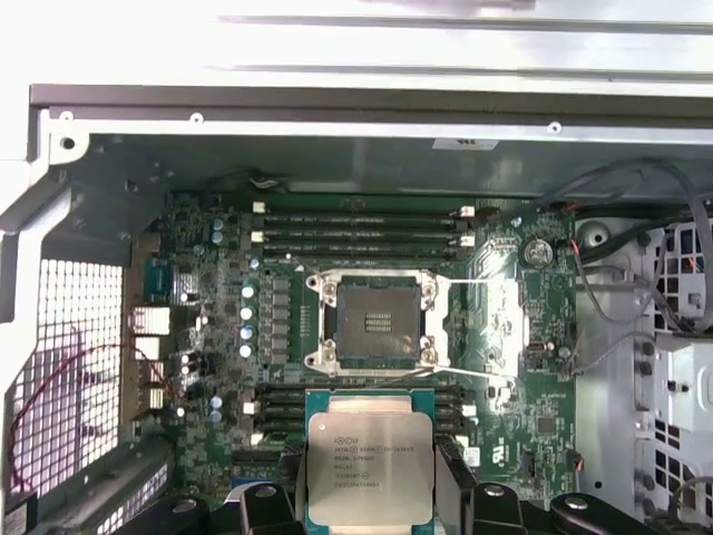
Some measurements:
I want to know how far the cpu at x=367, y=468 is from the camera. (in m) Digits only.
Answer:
0.143
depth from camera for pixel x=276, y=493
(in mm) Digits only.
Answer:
105
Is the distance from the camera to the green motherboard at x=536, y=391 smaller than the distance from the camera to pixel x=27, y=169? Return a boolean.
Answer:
False
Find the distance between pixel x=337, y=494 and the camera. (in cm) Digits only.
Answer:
14.3
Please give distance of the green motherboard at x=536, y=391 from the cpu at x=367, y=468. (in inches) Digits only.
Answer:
8.4
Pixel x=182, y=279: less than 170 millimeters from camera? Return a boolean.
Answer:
False
